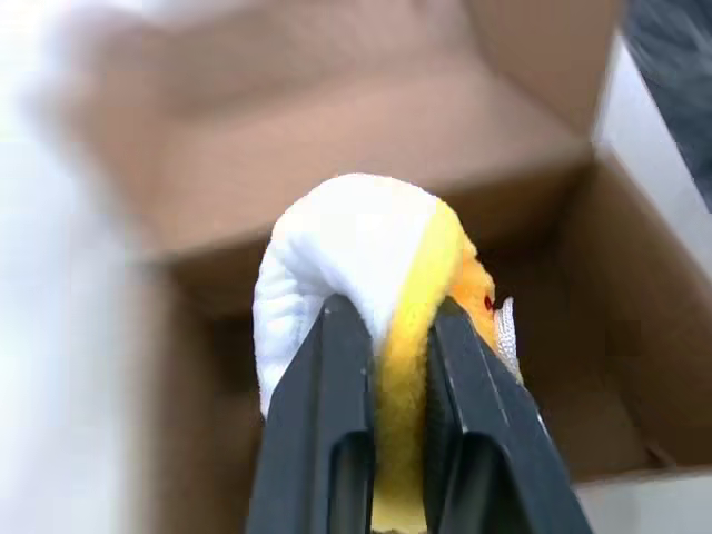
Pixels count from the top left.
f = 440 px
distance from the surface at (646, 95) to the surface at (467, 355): 18.6 centimetres
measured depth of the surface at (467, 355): 6.3 centimetres
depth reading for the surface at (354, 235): 7.9 centimetres
